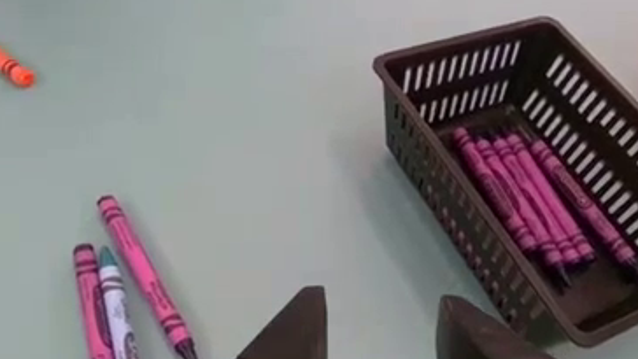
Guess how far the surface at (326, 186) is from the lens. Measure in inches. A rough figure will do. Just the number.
11

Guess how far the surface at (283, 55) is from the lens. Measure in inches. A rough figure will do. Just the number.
13

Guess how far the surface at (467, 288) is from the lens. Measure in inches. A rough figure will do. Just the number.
10

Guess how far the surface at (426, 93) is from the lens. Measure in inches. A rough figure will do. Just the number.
11

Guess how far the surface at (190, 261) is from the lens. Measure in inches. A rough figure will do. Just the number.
10

